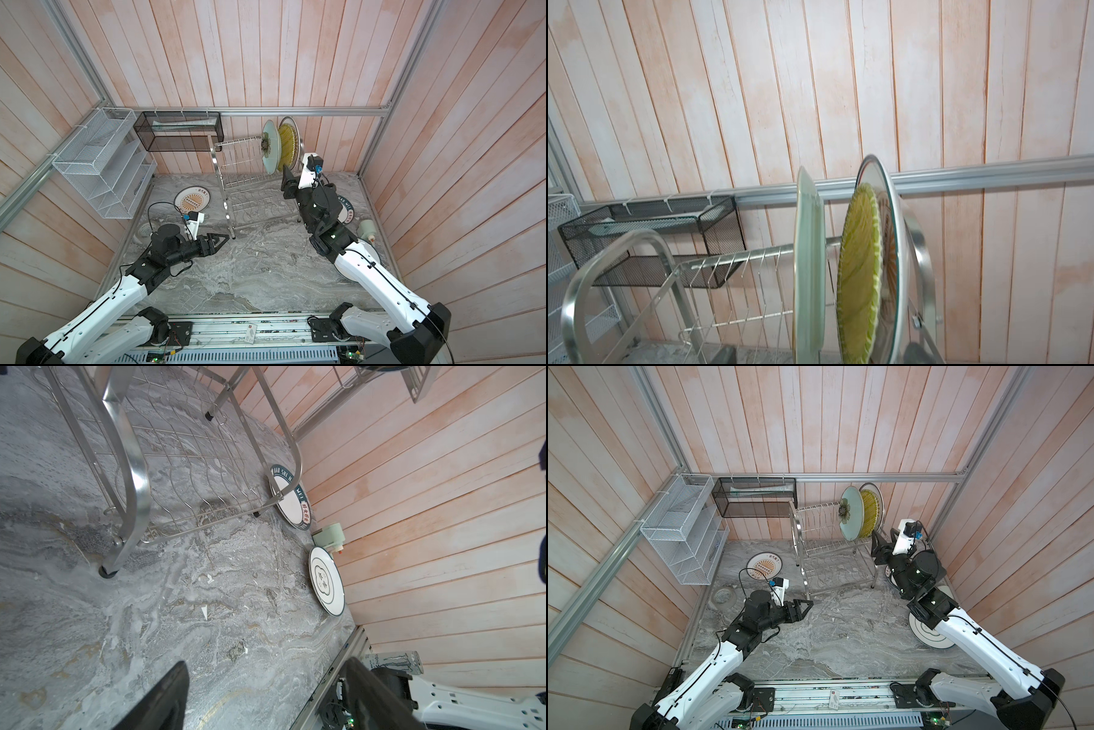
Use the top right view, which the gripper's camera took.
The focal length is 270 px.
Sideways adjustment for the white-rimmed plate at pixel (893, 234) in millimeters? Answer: right by 57
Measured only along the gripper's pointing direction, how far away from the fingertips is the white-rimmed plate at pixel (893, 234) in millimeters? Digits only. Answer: 109
